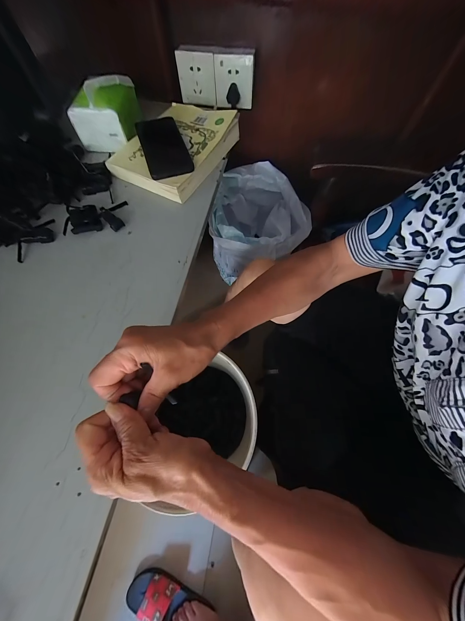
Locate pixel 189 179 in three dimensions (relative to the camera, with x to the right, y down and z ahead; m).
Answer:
(-0.078, -0.236, 0.398)

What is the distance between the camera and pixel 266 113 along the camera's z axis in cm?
61.0

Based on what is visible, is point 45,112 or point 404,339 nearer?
point 404,339

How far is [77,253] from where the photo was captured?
14.04 inches

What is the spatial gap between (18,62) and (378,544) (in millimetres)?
764

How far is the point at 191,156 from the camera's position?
418mm

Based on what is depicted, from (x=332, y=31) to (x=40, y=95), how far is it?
1.825 feet

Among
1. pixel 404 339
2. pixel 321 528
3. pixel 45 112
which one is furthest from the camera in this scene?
pixel 45 112

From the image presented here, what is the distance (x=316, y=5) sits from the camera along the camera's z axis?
35.1 cm

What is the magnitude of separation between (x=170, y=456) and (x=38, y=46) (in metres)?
0.88

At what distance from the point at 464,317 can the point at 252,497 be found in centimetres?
24.3

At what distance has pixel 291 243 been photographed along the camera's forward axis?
1.974 ft

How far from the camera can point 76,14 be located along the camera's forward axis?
0.44 meters

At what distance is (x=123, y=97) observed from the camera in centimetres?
42.2

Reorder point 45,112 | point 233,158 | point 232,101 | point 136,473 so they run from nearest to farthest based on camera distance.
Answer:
point 136,473 < point 45,112 < point 232,101 < point 233,158

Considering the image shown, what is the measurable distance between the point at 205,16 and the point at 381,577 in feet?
2.82

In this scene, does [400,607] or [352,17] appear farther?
[352,17]

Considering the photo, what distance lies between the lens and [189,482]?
0.537ft

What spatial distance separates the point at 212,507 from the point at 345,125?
2.541 feet

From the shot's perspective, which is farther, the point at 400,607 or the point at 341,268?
the point at 341,268

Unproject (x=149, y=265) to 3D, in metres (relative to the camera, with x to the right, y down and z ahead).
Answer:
(-0.133, -0.073, 0.356)

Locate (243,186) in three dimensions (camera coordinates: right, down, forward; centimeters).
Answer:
(3.7, -40.9, 73.1)

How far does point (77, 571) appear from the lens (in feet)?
0.70
